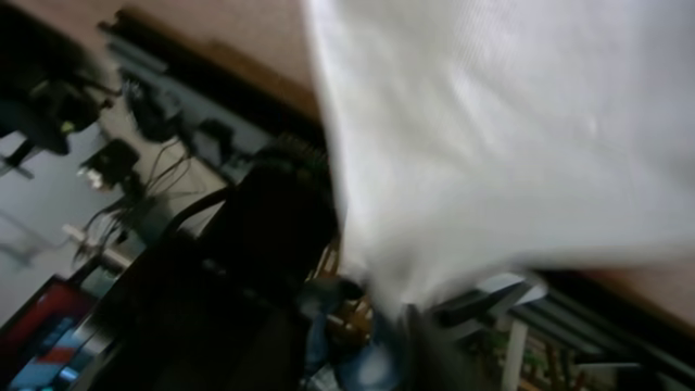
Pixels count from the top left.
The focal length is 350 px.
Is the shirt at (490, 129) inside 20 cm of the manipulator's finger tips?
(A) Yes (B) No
(A) Yes
